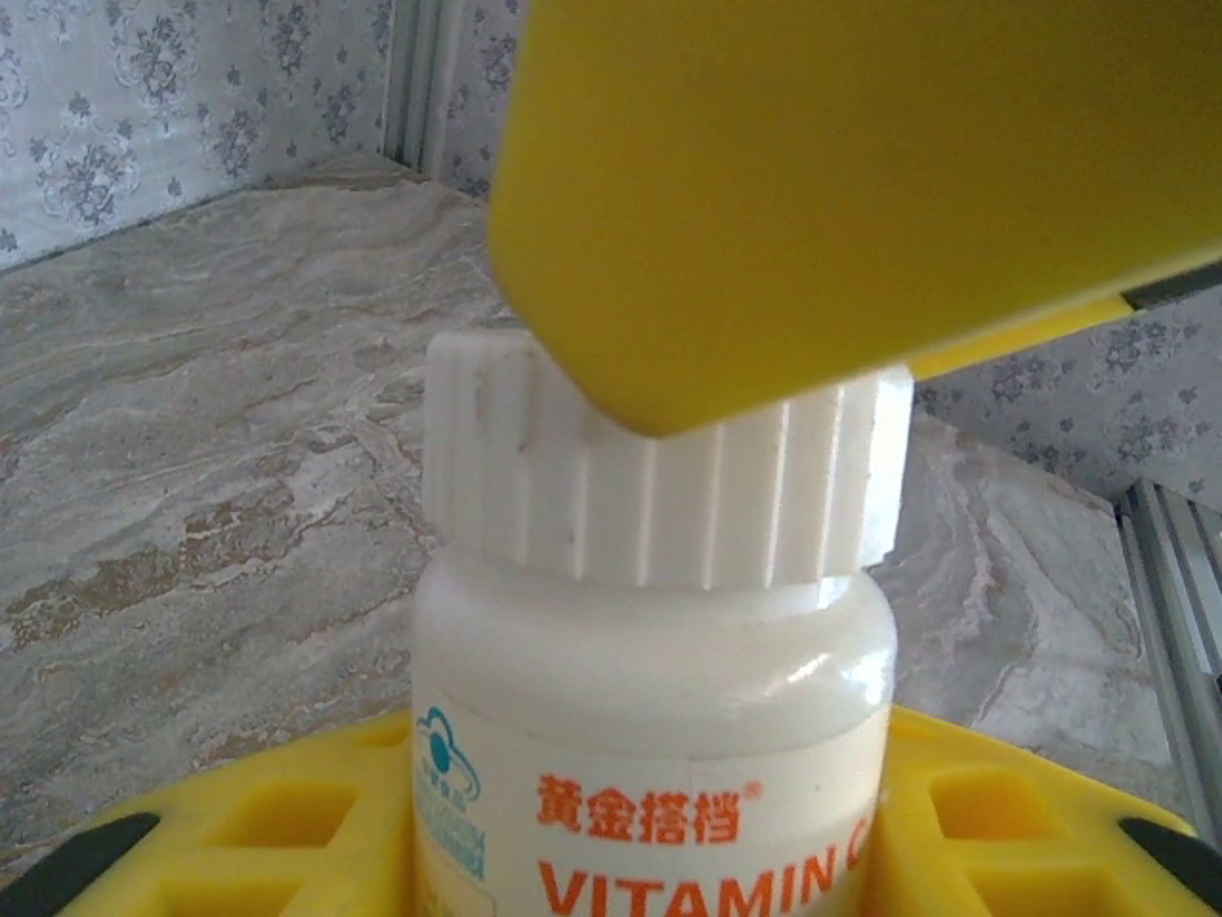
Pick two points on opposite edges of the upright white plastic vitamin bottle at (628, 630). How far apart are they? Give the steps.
True span ≈ 4.1 cm
Edges: (413, 620), (895, 644)
Span in pixels = √((895 - 413)² + (644 - 620)²) = 483 px
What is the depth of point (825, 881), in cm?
6.2
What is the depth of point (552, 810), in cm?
5.5
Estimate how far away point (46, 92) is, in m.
0.404
